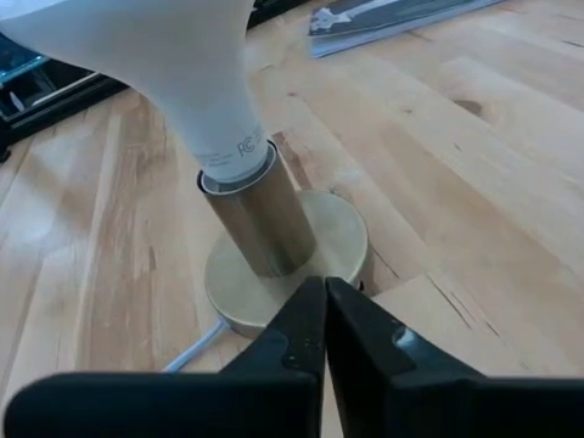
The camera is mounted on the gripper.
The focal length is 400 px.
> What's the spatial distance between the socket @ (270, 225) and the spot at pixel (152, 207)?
Around 18.1 cm.
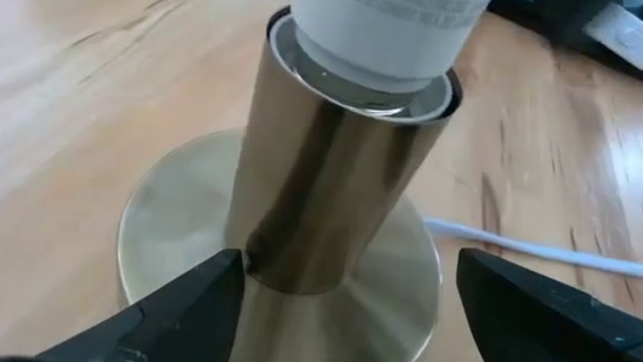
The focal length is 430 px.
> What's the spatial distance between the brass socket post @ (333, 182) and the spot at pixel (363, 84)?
Around 2.2 cm.
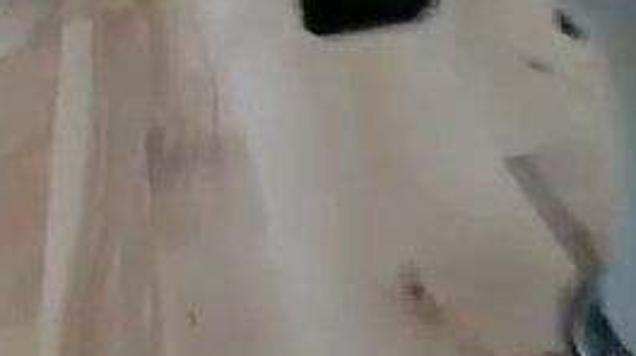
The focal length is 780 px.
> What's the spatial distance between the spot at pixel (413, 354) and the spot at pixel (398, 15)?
Around 9.8 cm.
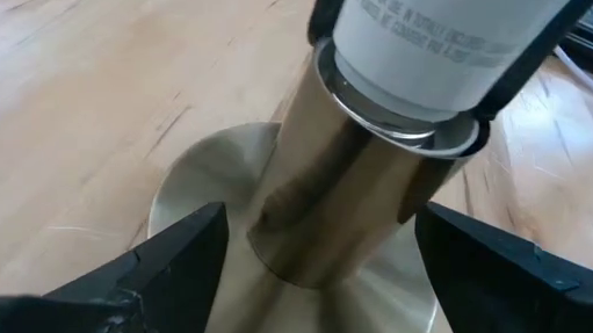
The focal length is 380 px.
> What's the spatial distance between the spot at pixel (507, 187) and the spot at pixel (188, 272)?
Around 14.6 cm.
